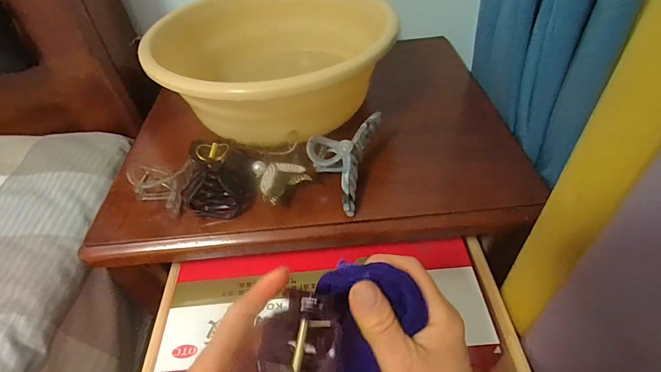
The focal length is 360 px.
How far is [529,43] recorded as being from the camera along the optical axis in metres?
0.374

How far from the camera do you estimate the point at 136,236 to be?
0.370 m

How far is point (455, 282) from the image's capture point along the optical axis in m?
0.391

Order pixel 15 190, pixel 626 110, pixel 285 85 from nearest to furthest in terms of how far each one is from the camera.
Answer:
pixel 626 110
pixel 285 85
pixel 15 190

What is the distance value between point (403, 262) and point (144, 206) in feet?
0.975

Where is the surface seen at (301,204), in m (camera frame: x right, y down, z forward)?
(-0.032, 0.020, 0.391)

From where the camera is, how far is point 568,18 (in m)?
0.316

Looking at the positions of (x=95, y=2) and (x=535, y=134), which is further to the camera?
(x=95, y=2)

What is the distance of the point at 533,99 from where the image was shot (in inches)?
15.10

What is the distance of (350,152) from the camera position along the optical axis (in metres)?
0.373

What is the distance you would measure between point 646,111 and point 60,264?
1.726ft

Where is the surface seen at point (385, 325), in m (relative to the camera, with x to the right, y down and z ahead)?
(0.031, 0.078, 0.203)

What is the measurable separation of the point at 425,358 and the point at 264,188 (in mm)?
219

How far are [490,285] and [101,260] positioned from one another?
0.410m

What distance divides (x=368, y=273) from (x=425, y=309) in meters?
0.041

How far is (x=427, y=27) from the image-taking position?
2.171 ft

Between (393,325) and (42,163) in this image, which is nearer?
(393,325)

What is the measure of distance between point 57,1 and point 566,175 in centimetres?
61.3

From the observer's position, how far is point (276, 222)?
1.233 feet

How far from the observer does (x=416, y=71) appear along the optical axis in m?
0.568

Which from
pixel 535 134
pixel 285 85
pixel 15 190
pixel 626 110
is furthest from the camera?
pixel 15 190

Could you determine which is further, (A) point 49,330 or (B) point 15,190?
(B) point 15,190

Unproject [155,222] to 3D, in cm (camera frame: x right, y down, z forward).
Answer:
(-18.5, 3.9, 38.0)
